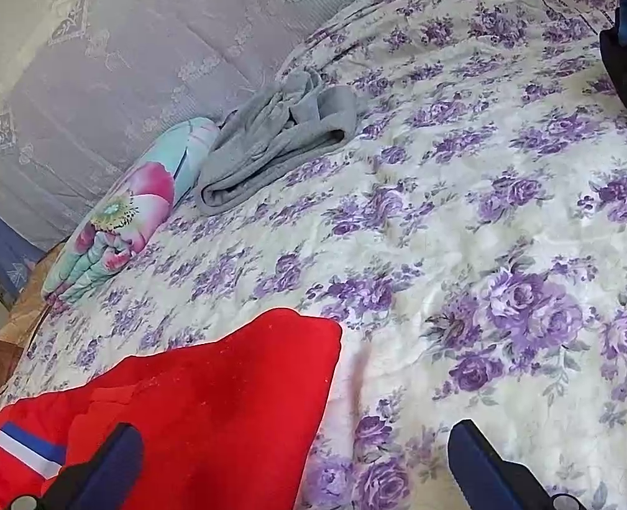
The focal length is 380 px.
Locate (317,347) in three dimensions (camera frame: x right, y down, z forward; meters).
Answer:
(0.002, 0.040, 0.164)

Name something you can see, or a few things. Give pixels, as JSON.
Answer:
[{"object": "pants", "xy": [207, 428]}]

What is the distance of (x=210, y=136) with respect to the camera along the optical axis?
843mm

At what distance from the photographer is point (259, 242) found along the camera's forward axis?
0.343 m

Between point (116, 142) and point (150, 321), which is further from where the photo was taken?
point (116, 142)

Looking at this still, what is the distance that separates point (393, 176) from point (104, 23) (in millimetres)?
889

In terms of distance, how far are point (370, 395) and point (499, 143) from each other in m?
0.209

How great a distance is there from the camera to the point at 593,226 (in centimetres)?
14.3

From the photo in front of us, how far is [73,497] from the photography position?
0.061 meters

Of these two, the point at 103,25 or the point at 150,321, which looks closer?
the point at 150,321

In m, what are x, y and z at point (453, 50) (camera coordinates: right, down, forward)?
(0.202, -0.306, 0.478)

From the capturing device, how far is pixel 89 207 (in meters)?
1.079

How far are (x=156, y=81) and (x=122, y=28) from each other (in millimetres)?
177

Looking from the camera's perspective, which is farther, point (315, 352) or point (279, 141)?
point (279, 141)

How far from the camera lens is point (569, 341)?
0.372ft

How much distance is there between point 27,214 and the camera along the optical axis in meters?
1.081

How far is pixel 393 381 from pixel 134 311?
1.246 ft

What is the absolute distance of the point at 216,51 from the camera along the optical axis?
2.521ft
